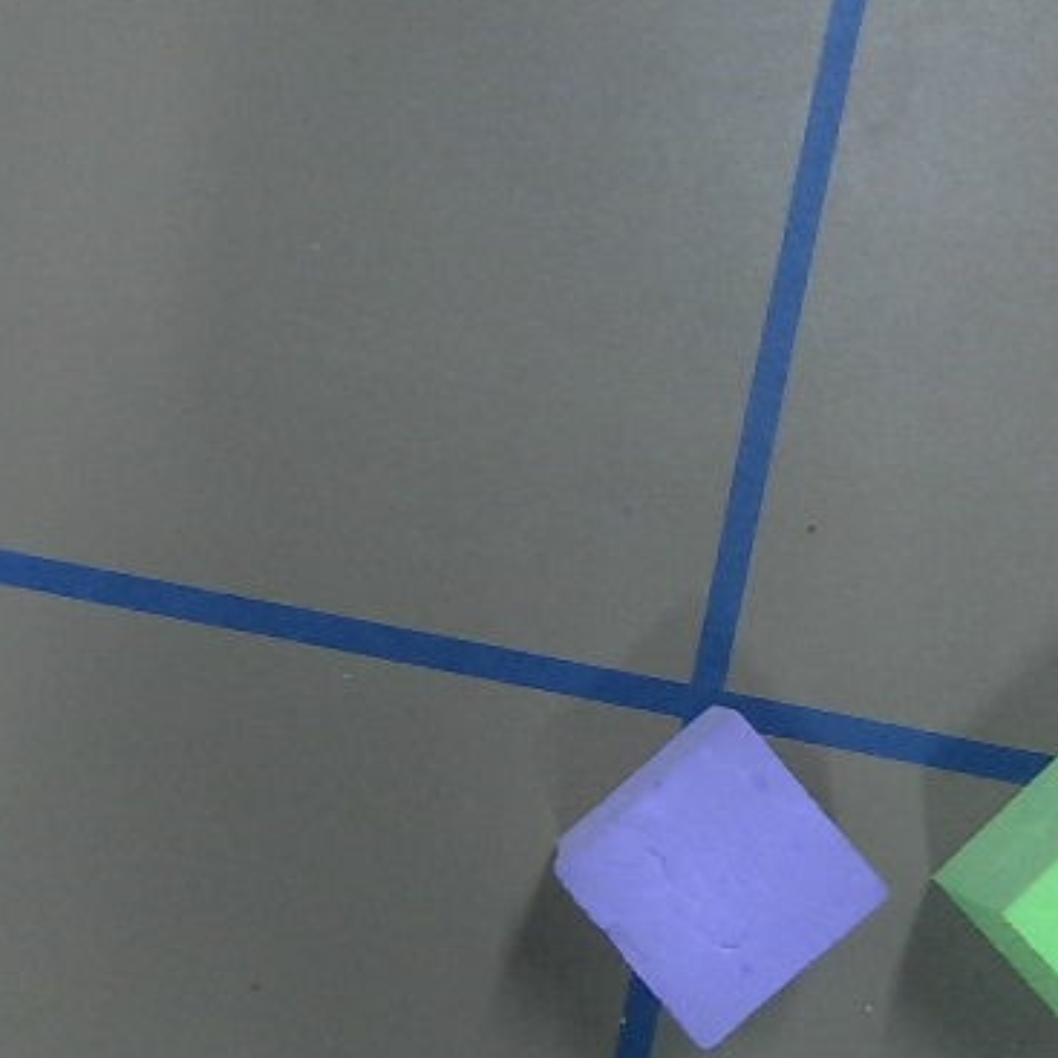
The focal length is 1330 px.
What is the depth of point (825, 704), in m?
0.39
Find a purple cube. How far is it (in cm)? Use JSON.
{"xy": [710, 866], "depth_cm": 32.8}
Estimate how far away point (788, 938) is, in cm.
32.6
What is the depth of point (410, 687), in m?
0.39
